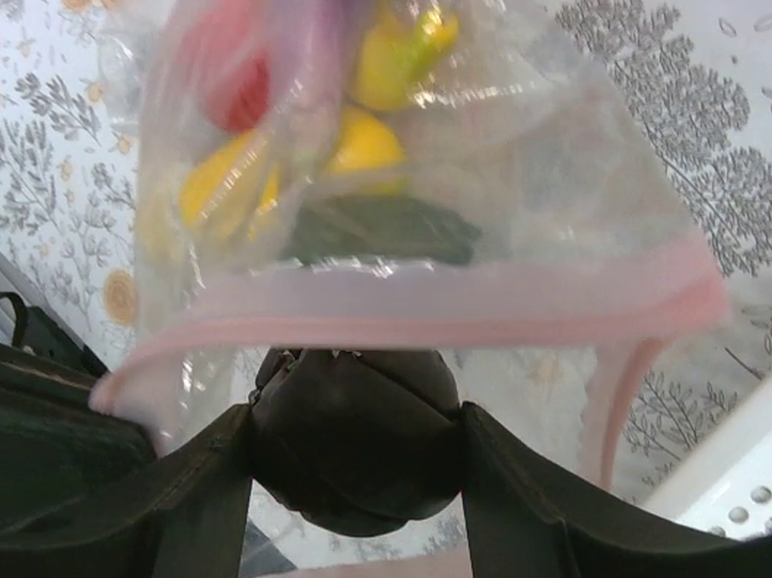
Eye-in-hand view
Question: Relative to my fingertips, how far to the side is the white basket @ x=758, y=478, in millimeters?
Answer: 154 right

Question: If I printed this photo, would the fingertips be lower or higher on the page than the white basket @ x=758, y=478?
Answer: higher

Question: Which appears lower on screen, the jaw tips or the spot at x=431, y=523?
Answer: the spot at x=431, y=523

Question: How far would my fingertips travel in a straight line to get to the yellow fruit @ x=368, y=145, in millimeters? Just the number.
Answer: 153

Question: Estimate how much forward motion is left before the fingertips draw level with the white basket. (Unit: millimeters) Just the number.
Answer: 21

